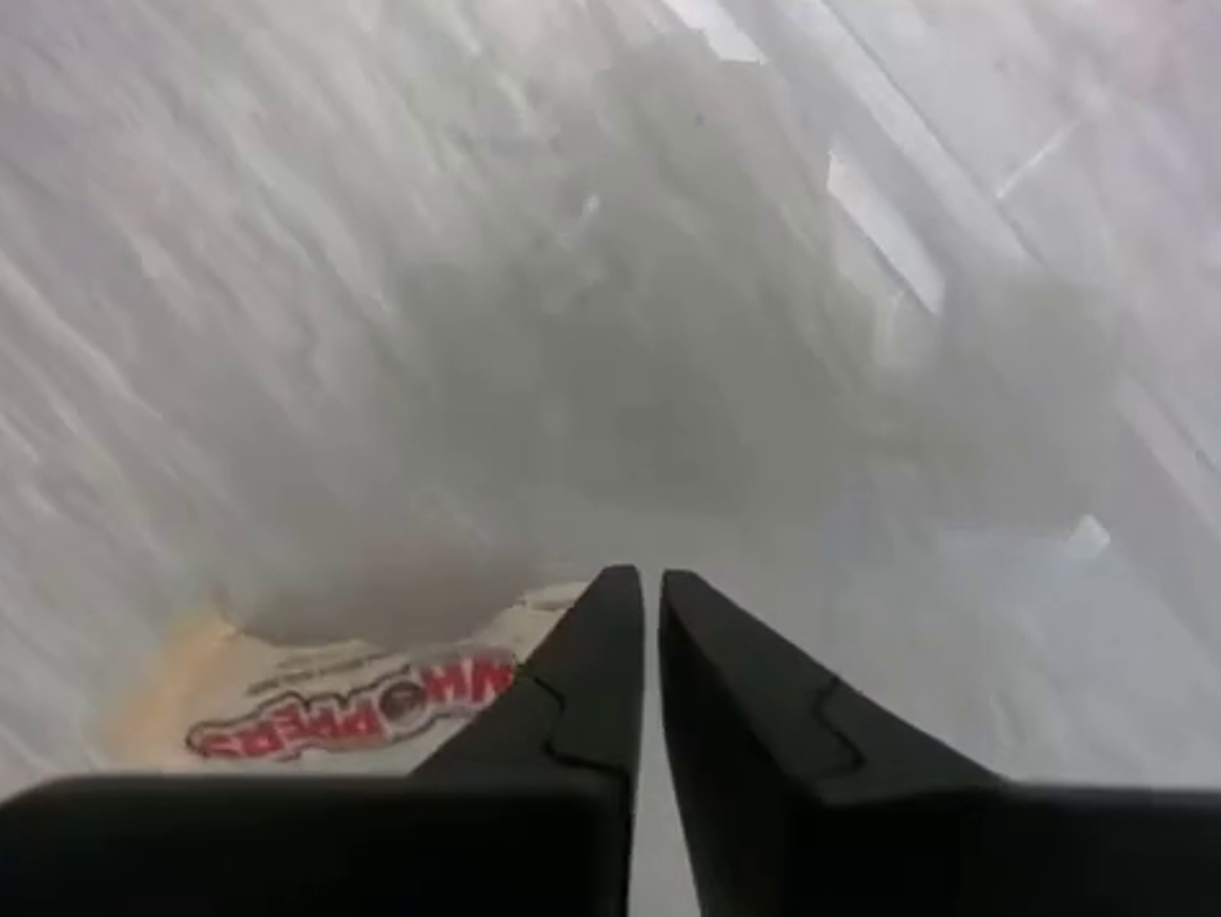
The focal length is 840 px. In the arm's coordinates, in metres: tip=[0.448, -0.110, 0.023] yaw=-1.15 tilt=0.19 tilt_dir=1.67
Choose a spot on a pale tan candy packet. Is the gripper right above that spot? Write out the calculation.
Pale tan candy packet: at (251, 707)
Where the gripper would land: (675, 532)
Offset right in the picture ~ -0.069 m
Offset up in the picture ~ -0.033 m
Picture right, in the arm's axes = (cos(yaw), sin(yaw)) = (cos(-1.15), sin(-1.15)) = (0.408, -0.913)
Picture up, in the arm's axes = (-sin(yaw), cos(yaw)) = (0.913, 0.408)
Move = offset right * picture right + offset up * picture up = -0.069 * (0.408, -0.913) + (-0.033) * (0.913, 0.408) = (-0.058, 0.050) m
Goal = tip + move = (0.448, -0.110) + (-0.058, 0.050) = (0.390, -0.060) m
Length of the move = sqrt((-0.058)**2 + 0.050**2) = 0.077 m
Lined up (within 0.02 m)? 0.077 >= 0.02, so no
